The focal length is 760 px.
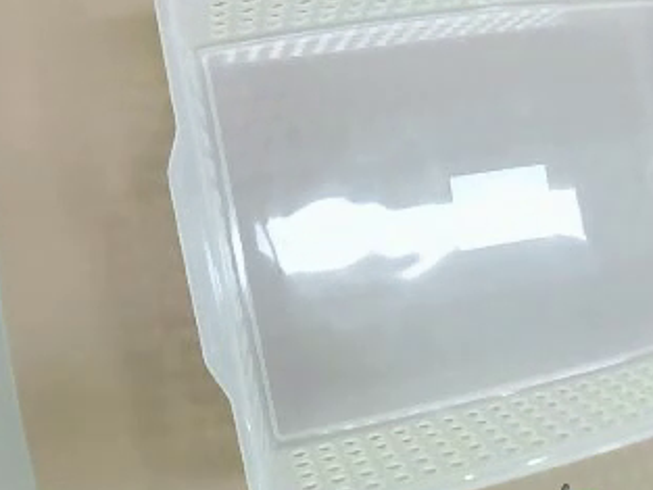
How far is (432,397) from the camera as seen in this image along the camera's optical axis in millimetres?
354

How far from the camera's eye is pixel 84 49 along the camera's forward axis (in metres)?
0.32

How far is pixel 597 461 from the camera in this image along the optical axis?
1.215 feet

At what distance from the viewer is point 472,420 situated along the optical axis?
338 millimetres

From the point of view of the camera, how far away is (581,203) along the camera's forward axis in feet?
1.19

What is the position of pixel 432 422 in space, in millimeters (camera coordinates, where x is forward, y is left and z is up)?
(344, -50, -83)

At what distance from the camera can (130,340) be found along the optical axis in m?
0.33

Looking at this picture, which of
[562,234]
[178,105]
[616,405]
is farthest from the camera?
[562,234]

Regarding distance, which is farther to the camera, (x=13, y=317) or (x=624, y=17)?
(x=624, y=17)

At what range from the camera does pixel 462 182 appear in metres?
0.35

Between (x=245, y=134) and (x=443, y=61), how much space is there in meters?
0.10

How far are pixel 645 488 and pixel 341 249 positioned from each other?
0.22 metres

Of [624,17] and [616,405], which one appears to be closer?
[616,405]

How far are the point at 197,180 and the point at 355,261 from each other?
0.10 m

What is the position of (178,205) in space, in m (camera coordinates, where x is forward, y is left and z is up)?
(0.266, 0.053, 0.014)

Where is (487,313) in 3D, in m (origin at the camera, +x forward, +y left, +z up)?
(0.357, -0.077, -0.033)

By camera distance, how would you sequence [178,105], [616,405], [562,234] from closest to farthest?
1. [178,105]
2. [616,405]
3. [562,234]

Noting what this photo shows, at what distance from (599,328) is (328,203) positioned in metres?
0.15

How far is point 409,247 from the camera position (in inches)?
13.76

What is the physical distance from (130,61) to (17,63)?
53 mm

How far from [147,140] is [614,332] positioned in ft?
0.81

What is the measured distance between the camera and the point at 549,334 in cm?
36.2

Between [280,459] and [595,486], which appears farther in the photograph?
[595,486]
